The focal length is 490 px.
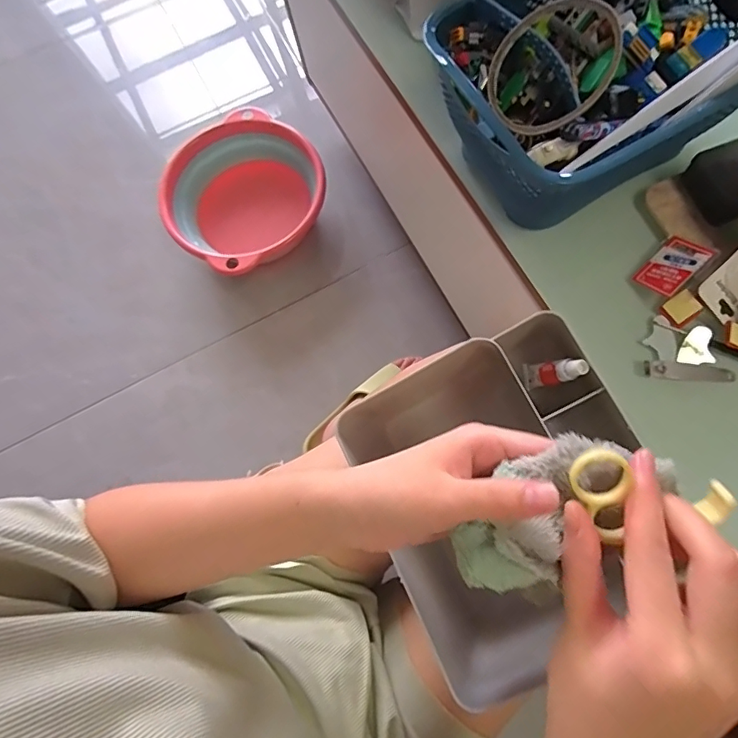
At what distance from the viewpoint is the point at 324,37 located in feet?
2.411

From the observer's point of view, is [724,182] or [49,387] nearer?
[724,182]

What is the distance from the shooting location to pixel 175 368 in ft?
2.865

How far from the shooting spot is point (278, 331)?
34.46 inches

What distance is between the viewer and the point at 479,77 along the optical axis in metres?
0.333

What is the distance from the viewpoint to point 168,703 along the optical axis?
256 mm

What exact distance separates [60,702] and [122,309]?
809mm

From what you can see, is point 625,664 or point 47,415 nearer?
point 625,664

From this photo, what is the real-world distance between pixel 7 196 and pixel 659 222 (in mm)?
1220

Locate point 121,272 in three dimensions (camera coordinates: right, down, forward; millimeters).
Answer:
(-446, -177, 925)

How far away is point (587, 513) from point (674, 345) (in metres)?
0.227

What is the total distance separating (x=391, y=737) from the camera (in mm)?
390

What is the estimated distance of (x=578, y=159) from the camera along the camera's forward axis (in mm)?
320

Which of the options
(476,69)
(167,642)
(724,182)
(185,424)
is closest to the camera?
(167,642)

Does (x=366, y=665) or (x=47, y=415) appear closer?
(x=366, y=665)

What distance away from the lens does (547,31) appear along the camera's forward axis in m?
0.336

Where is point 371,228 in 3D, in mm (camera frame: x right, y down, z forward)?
(7, -259, 893)

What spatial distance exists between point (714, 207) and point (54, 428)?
97.5cm

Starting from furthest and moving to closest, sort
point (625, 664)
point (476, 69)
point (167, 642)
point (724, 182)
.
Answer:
point (724, 182) > point (476, 69) > point (167, 642) > point (625, 664)

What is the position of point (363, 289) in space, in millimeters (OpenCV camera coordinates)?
(-8, -142, 869)

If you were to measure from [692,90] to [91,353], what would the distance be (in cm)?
94.9

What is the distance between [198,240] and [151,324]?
17.5 centimetres

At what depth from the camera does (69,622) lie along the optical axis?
0.838ft
